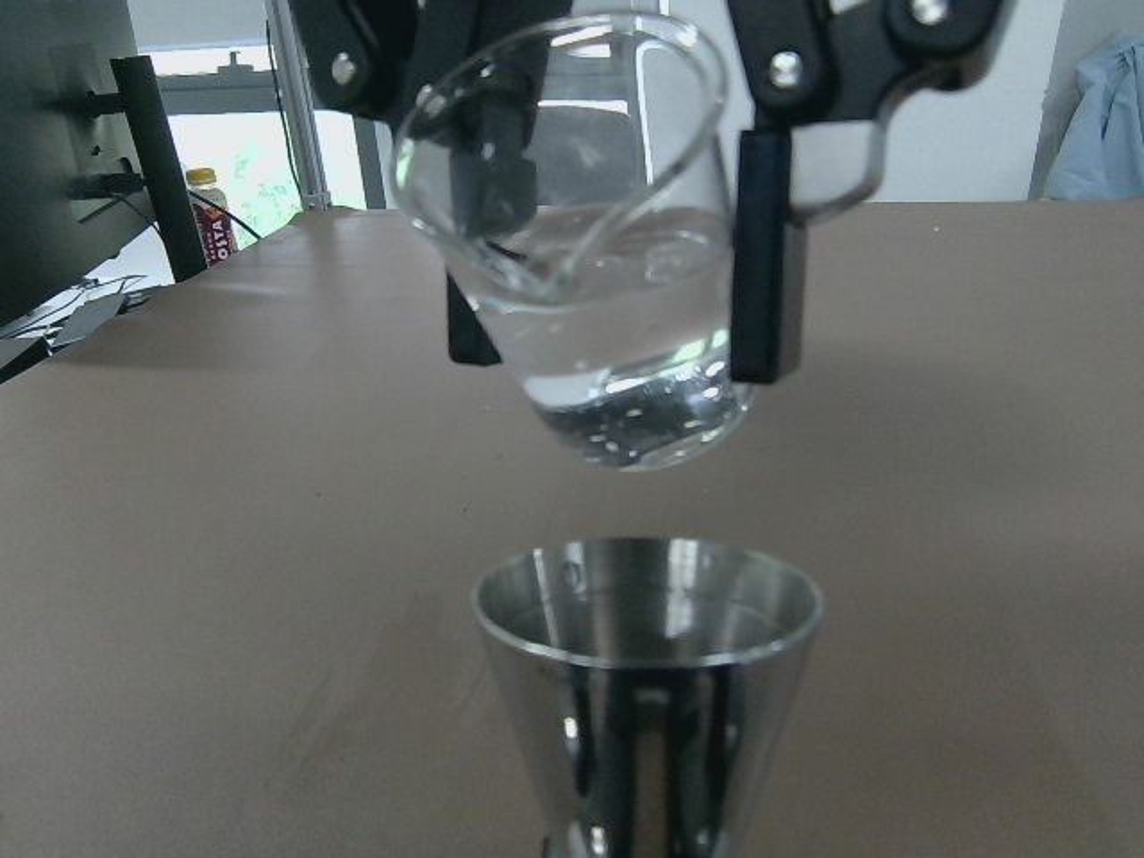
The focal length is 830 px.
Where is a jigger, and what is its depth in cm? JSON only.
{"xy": [649, 751], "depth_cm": 9.9}
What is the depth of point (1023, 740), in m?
0.32
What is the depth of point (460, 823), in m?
0.30
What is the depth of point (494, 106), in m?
0.13
